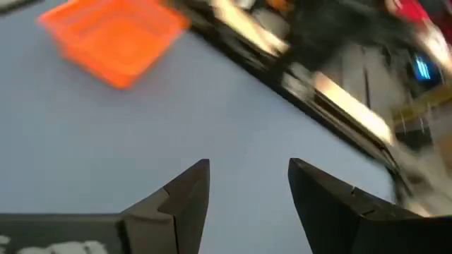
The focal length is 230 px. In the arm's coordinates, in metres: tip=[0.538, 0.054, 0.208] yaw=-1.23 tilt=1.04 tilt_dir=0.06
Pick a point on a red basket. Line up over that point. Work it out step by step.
Red basket: at (114, 35)
Spot straight below the gripper: (159, 238)
Error right in the picture ≈ -0.126 m
Error up in the picture ≈ 0.285 m
Picture right, in the arm's axes = (cos(yaw), sin(yaw)) = (cos(-1.23), sin(-1.23)) = (0.334, -0.942)
Picture up, in the arm's axes = (-sin(yaw), cos(yaw)) = (0.942, 0.334)
Move = error right · picture right + error up · picture up = -0.126 · (0.334, -0.942) + 0.285 · (0.942, 0.334) = (0.226, 0.214) m
Target = tip + move = (0.538, 0.054) + (0.226, 0.214) = (0.764, 0.268) m
Length of the move = √(0.226² + 0.214²) = 0.311 m
Lined up before moving (within 0.02 m)? 0.311 ≥ 0.02, so no
